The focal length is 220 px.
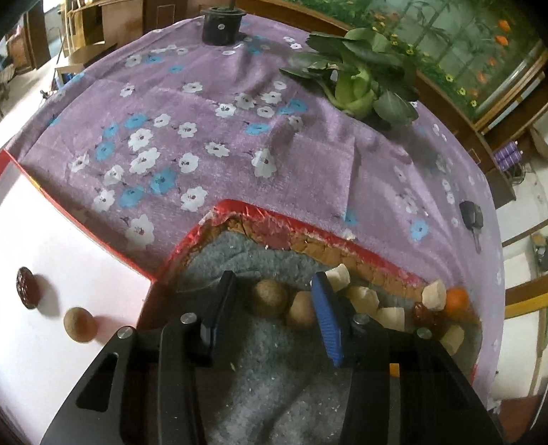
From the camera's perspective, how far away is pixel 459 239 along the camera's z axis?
0.774 feet

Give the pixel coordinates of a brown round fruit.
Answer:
[78, 324]

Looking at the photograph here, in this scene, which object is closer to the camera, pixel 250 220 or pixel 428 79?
pixel 250 220

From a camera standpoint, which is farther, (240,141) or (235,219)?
(240,141)

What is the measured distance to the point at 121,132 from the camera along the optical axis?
0.152 m

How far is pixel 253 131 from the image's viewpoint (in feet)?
0.617

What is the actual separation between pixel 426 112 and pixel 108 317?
0.634 meters

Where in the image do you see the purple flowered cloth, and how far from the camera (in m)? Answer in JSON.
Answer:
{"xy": [212, 119], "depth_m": 0.183}

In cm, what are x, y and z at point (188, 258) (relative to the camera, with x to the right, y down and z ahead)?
(-5.2, 2.2, 12.5)

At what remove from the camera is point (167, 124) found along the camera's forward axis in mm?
168

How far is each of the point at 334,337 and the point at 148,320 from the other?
90 millimetres

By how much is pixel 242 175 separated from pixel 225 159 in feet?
0.065

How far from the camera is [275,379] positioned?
0.366 feet

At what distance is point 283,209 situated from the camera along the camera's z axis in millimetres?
163

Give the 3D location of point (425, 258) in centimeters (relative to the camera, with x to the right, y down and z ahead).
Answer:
(15.7, 3.7, 18.6)

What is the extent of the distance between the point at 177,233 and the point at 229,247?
0.037 metres

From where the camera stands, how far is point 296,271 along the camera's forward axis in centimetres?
14.1

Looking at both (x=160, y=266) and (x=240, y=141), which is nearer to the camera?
(x=160, y=266)

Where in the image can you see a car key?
(471, 218)

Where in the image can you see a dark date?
(26, 287)

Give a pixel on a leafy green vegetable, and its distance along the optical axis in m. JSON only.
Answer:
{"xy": [357, 83], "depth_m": 0.203}

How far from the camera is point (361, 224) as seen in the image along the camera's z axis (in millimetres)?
182
